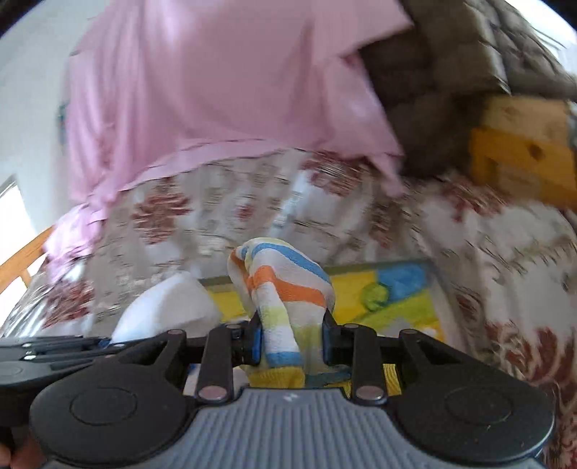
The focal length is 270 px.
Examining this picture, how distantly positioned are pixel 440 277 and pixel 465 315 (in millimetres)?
74

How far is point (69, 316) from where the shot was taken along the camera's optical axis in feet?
1.171

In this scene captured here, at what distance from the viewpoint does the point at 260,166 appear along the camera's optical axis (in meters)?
0.520

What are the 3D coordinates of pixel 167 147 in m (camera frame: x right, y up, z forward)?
(-0.388, 0.323, 0.732)

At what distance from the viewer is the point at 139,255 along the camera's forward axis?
436mm

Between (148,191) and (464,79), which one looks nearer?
(464,79)

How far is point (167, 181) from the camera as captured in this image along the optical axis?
54.5 centimetres

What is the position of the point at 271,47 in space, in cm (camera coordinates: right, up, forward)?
(-6.3, 63.6, 65.9)

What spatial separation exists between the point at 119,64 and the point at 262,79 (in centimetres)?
54.3

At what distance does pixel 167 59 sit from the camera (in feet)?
2.073

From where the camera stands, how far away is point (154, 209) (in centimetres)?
50.7

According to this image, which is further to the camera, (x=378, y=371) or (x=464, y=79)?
(x=464, y=79)

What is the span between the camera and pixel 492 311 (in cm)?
19.9

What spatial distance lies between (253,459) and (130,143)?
94.5cm

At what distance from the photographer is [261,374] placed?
3.95 inches

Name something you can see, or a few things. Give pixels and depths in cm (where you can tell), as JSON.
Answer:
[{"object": "tray", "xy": [435, 288], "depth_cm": 29.6}, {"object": "white cloth", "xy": [166, 310]}, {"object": "striped cloth", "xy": [285, 288], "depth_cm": 13.1}]

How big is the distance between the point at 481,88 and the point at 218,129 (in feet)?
2.265

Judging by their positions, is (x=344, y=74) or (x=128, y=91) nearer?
(x=344, y=74)
